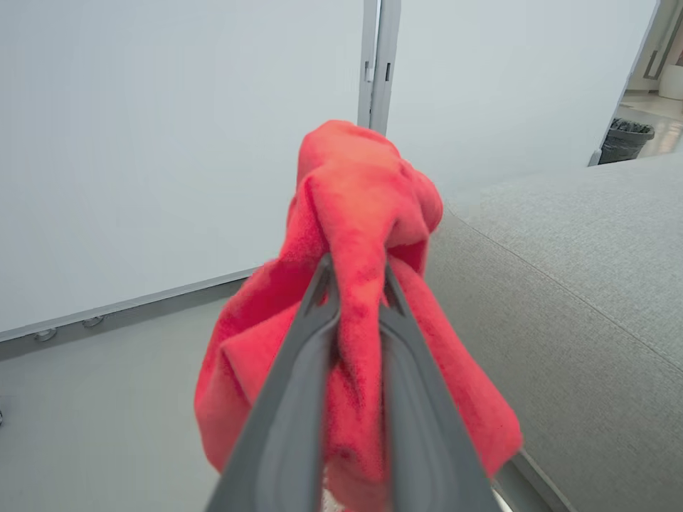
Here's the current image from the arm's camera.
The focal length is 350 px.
Estimate depth: point (373, 96).
a) 0.356 m
b) 0.176 m
c) 0.719 m
d) 0.087 m
Answer: c
Okay, point (480, 323) versus point (107, 186): which one's closer to the camera?
a) point (107, 186)
b) point (480, 323)
Answer: b
How far from the camera would you say point (136, 297) is?
a) 0.152 m
b) 0.325 m
c) 0.071 m
d) 0.695 m
Answer: d
Tell me if point (289, 50) is nearer to the camera than 0.25 m.
a) No
b) Yes
Answer: a
